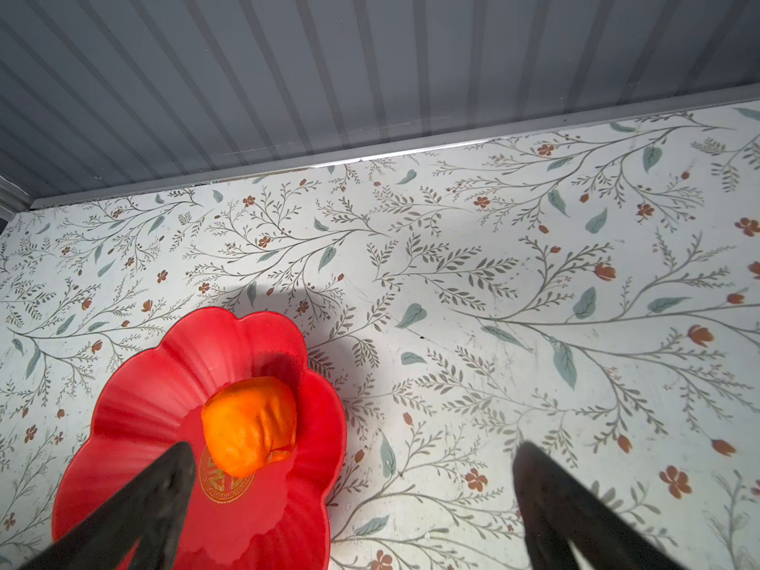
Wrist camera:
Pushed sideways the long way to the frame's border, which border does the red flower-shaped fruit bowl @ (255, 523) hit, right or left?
Right.
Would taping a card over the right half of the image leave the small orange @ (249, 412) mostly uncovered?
Yes.
